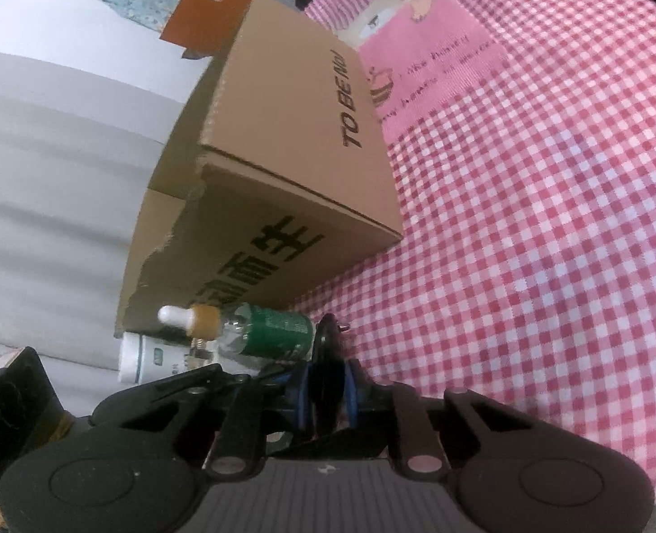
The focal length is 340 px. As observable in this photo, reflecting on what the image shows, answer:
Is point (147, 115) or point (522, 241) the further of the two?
point (147, 115)

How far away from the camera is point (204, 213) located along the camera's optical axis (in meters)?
0.13

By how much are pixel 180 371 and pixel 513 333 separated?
0.903 ft

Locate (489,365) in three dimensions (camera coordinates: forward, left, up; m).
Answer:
(0.118, -0.064, -0.039)

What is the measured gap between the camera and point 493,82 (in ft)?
0.47

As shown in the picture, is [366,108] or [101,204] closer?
[366,108]

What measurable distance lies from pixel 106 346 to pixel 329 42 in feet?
3.81

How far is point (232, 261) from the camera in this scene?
176 mm

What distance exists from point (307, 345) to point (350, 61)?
0.22 meters

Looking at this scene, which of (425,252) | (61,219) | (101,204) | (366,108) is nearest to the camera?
(425,252)

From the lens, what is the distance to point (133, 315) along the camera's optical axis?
0.24 m

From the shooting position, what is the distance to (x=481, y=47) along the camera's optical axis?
0.506ft

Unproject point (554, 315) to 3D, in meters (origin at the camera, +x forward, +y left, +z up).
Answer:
(0.102, -0.083, -0.017)

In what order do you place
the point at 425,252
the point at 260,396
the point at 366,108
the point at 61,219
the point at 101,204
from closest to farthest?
1. the point at 260,396
2. the point at 425,252
3. the point at 366,108
4. the point at 61,219
5. the point at 101,204

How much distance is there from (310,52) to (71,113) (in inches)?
59.19

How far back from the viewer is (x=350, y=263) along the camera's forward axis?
19.1cm

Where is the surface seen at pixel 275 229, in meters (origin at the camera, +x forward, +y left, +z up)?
(0.151, 0.024, 0.017)

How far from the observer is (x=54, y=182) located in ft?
3.15

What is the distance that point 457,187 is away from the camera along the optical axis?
0.498 ft

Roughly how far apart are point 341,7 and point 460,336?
38.8 centimetres

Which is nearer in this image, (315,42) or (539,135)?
(539,135)

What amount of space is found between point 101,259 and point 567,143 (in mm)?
1335

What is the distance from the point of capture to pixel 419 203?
0.17 m
